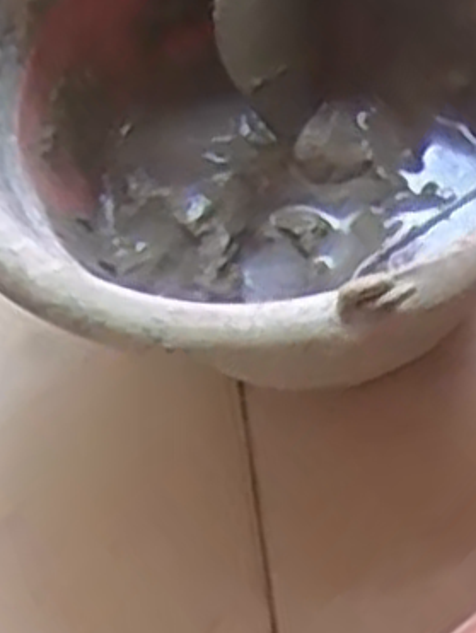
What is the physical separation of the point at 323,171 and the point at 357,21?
6.6 cm

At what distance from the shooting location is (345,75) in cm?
52.7

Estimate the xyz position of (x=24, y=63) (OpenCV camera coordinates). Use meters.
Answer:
(-0.082, -0.098, 0.479)

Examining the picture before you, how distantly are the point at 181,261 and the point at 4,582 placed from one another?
5.78 inches

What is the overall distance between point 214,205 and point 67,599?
16.9cm

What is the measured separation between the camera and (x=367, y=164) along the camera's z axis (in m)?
0.53

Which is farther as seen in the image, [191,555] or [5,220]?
[191,555]

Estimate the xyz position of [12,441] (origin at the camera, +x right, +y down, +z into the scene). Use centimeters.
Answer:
(-9.6, 5.3, 54.1)

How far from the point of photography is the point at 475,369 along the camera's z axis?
520 mm

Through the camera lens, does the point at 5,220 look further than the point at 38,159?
No

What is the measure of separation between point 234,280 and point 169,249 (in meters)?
0.03

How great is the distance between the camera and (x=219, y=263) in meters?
0.51

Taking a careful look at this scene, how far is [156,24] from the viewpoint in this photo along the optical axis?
53.2cm

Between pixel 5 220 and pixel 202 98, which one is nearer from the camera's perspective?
pixel 5 220

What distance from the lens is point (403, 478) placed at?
0.51 metres

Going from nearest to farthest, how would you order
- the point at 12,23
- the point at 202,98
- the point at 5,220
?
1. the point at 5,220
2. the point at 12,23
3. the point at 202,98

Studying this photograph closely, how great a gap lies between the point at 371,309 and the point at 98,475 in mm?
202

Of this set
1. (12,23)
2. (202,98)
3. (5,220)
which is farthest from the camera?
(202,98)

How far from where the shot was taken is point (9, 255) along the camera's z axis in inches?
15.58

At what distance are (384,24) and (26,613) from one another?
28.2 centimetres

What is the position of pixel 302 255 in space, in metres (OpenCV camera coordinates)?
(0.027, -0.026, 0.518)

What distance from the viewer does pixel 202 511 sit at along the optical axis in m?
0.51

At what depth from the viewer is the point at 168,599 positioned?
0.50m
